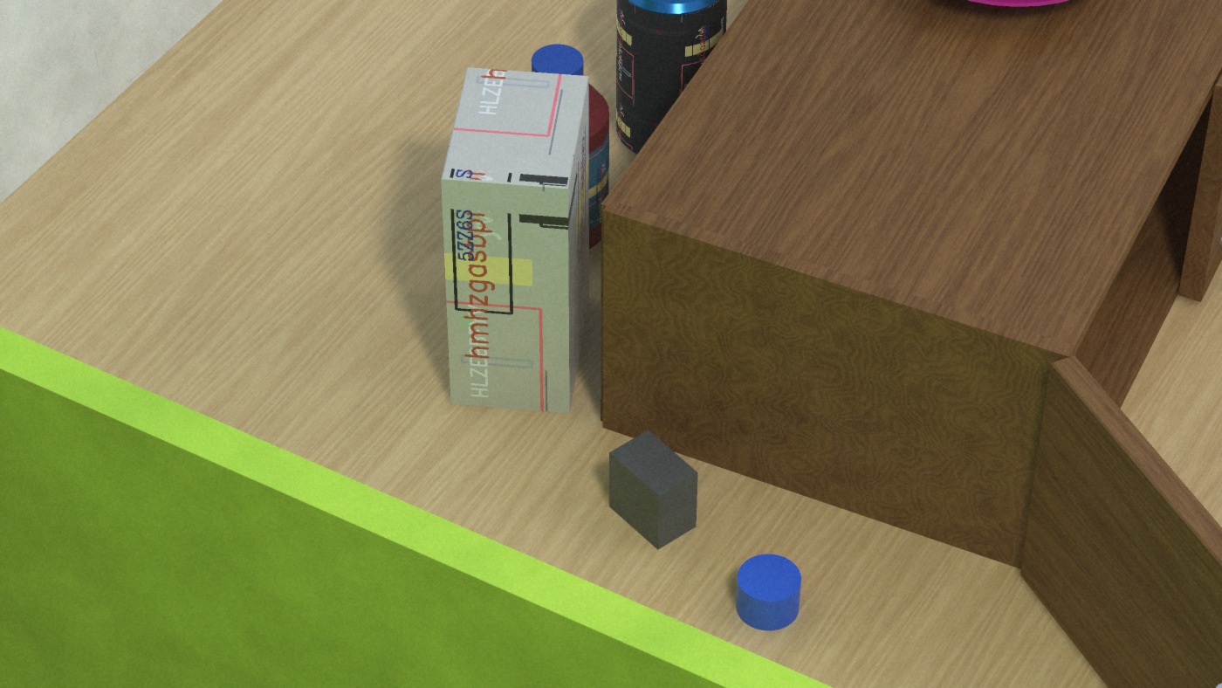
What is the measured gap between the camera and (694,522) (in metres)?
1.701

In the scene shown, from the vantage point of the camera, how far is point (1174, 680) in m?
1.548

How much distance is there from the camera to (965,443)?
5.381ft

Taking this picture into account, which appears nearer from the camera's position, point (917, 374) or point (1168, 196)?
point (917, 374)

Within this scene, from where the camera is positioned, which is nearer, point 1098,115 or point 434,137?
point 1098,115

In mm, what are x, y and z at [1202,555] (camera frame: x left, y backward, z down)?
(-280, -1483, 100)

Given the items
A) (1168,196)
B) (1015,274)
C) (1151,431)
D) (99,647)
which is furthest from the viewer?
(1168,196)

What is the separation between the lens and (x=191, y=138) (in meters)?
1.941

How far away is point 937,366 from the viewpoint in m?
1.613

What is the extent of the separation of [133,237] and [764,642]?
485 mm

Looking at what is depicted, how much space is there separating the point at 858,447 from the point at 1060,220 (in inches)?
6.40

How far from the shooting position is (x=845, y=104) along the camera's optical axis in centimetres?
171.3

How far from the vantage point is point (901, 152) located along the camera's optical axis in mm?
1684

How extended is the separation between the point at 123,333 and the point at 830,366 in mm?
432

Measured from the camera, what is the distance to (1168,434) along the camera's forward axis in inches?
69.20

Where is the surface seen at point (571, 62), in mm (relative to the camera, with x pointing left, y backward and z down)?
(23, -1798, -162)

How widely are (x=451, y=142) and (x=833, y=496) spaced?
0.931 ft
